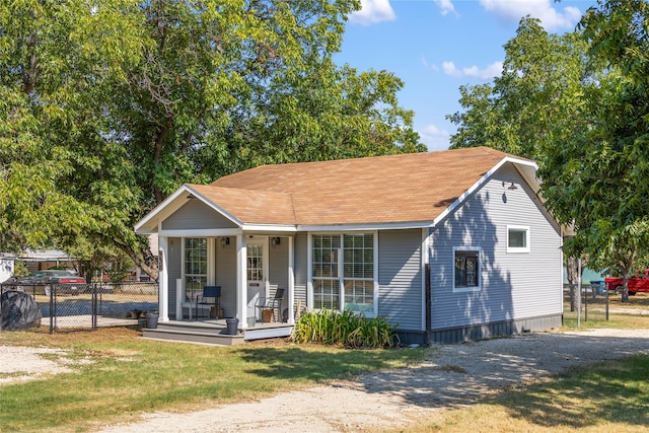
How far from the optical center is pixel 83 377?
13008 mm

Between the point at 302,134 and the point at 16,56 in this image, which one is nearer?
the point at 16,56

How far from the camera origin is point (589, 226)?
1263 cm

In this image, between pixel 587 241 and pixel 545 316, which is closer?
pixel 587 241

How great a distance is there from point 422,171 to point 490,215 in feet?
7.43

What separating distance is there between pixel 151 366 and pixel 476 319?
849cm

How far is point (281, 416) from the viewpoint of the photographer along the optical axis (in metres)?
9.96

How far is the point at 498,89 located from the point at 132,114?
61.1 ft

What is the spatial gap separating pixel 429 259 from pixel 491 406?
679 centimetres

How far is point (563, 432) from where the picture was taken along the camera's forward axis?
9.07 metres

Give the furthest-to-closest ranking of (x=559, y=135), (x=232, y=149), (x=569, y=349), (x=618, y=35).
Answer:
1. (x=232, y=149)
2. (x=569, y=349)
3. (x=559, y=135)
4. (x=618, y=35)

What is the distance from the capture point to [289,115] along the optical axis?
27844 millimetres

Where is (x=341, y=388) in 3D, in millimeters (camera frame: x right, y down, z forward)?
(273, 2818, 12070)

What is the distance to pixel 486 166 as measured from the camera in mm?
19156

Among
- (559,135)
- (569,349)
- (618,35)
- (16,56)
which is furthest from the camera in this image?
(16,56)

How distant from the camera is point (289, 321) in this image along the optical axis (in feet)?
62.2

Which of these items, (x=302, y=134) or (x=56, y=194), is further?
(x=302, y=134)

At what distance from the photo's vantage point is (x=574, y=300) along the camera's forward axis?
29.5 metres

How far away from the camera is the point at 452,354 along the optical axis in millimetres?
15828

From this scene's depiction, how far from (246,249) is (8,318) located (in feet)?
24.8

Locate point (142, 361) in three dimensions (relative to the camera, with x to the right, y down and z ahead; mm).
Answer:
(-3688, 2938, 14961)

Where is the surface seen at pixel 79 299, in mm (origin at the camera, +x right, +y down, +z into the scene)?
(-12487, 4240, 37656)

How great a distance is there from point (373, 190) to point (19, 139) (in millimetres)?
9064
